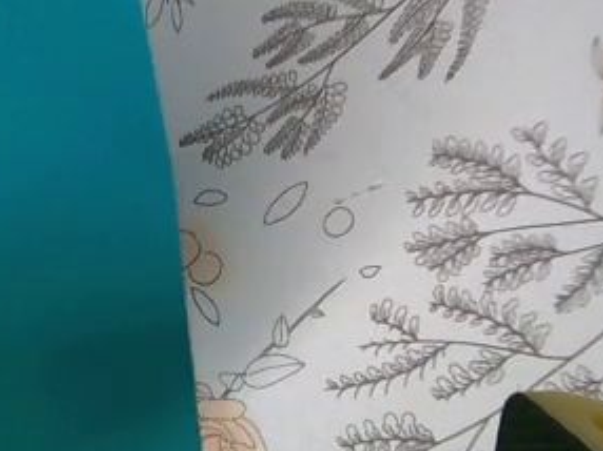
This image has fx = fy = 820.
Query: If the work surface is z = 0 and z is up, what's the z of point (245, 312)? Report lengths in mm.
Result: 0 mm
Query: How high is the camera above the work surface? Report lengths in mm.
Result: 159 mm
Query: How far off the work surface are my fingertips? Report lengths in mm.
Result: 66 mm
